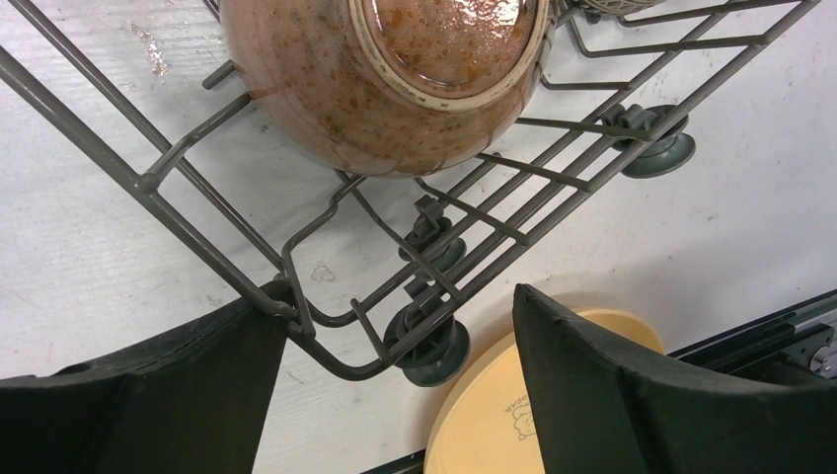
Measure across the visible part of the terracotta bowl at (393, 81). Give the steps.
Actual span ≈ 10.1 cm
Edges: (248, 88), (533, 88)
Apparent span = 533 − 248 = 285 px
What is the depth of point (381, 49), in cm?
12.2
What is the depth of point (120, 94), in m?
0.164
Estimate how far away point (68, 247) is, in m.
0.176
